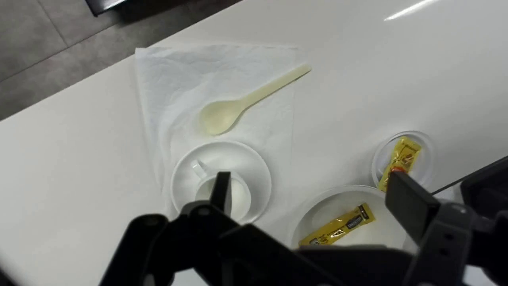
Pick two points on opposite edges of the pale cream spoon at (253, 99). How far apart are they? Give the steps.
Real size: about 14.6 cm
Opposite edges: (199, 126), (309, 72)
Apparent size = sqrt((309 - 199)^2 + (126 - 72)^2) = 123 px
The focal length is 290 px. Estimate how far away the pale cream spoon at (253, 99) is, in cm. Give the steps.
Depth = focal length * real size / apparent size = 290 * 14.6 / 123 = 34.4 cm
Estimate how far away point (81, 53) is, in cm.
101.0
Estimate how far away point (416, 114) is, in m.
0.38
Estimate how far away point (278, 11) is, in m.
0.32
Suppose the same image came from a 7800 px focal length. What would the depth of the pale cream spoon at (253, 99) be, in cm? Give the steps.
Depth = focal length * real size / apparent size = 7800 * 14.6 / 123 = 925.9 cm
